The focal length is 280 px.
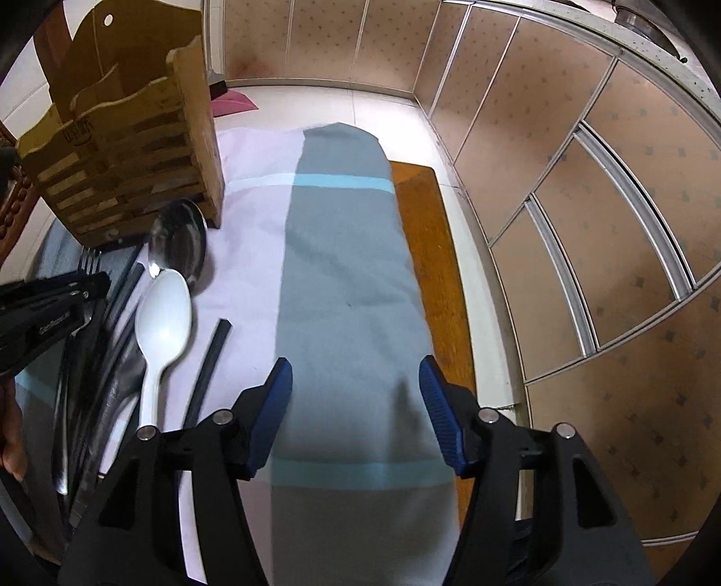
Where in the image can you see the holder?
(126,153)

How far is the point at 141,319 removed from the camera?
0.124m

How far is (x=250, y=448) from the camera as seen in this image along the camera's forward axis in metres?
0.067

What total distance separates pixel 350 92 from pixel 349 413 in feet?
5.373

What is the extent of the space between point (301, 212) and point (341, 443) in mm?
157

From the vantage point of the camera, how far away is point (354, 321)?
0.537ft

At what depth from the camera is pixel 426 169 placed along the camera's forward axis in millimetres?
269

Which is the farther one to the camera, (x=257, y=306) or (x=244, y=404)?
(x=257, y=306)

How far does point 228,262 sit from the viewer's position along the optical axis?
0.567ft

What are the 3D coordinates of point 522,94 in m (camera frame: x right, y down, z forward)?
(0.438, -0.533, 0.492)

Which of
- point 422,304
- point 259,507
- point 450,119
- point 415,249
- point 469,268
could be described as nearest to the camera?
point 259,507

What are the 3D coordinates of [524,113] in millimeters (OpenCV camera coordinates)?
(434, -472, 507)

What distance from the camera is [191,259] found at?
145 millimetres

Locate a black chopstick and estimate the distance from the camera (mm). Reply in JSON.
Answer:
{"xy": [210, 361], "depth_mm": 141}

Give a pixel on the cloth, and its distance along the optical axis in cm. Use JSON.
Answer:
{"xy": [347, 271], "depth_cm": 17.8}

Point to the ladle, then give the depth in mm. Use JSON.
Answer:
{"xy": [178, 239], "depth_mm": 144}

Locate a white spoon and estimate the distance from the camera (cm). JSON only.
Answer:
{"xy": [162, 325], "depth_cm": 12.9}

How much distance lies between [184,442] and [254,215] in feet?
0.548

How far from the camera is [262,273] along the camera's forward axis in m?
0.171

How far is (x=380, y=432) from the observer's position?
0.135m

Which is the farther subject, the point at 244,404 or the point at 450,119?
the point at 450,119

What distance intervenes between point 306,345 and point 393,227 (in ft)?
0.343
